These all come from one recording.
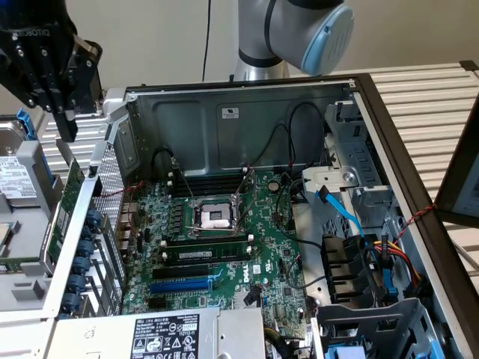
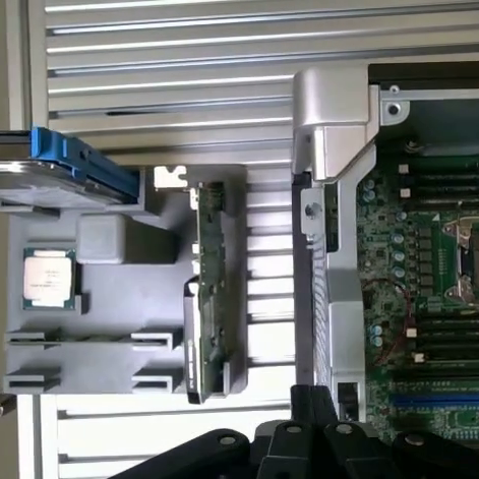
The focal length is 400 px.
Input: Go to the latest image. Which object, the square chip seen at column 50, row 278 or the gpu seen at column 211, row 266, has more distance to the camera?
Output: square chip
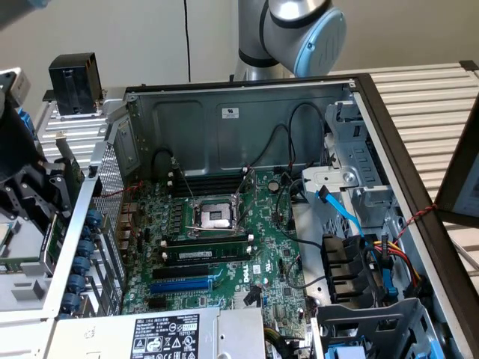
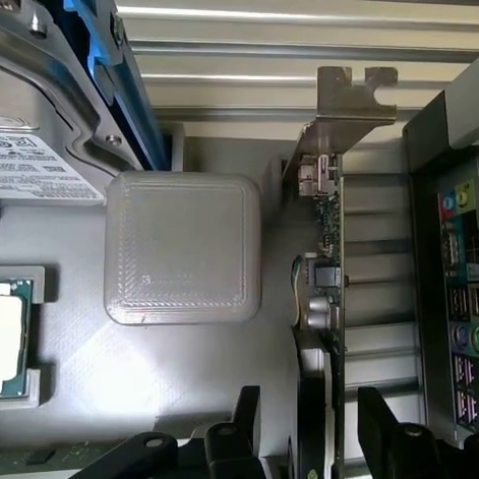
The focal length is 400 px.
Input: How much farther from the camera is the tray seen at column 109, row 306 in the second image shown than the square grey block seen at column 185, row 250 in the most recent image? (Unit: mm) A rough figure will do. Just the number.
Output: 290
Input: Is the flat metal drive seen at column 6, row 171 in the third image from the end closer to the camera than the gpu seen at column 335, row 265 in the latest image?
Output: No
